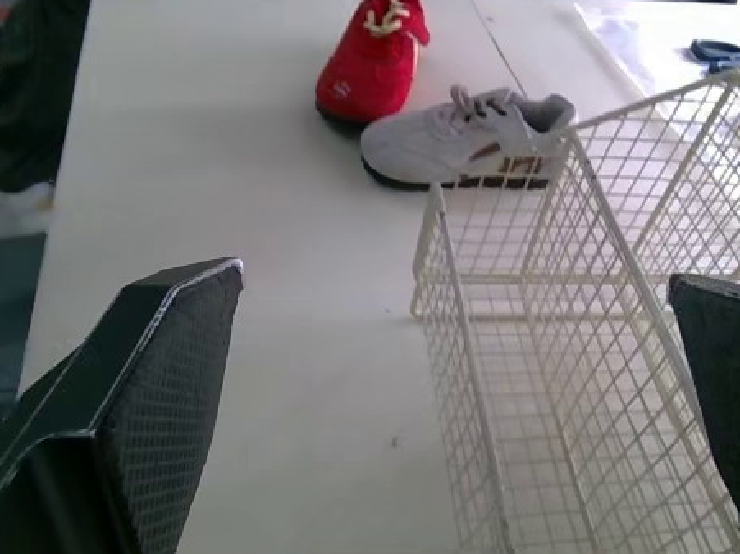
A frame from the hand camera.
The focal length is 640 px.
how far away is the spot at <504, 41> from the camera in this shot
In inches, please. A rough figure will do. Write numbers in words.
twenty-five inches
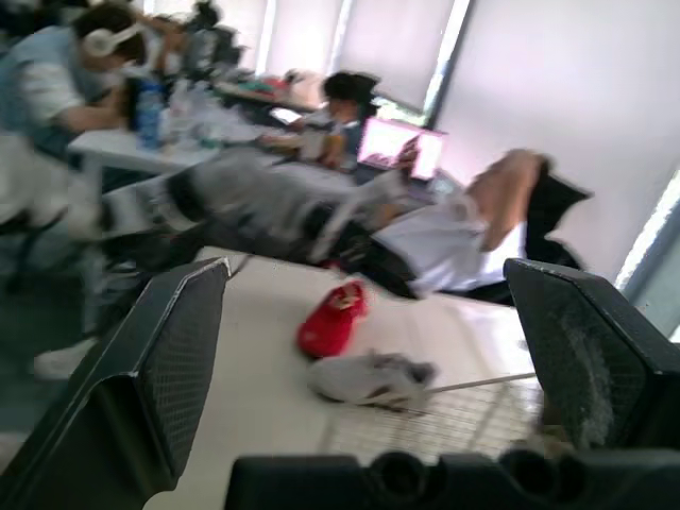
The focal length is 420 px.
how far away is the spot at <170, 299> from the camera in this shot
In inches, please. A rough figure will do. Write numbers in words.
three inches
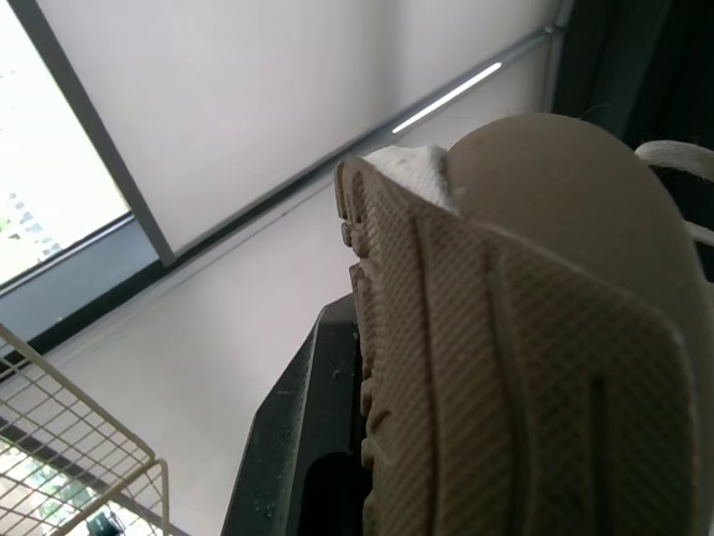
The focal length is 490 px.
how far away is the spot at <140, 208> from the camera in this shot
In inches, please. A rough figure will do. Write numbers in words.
thirty-nine inches
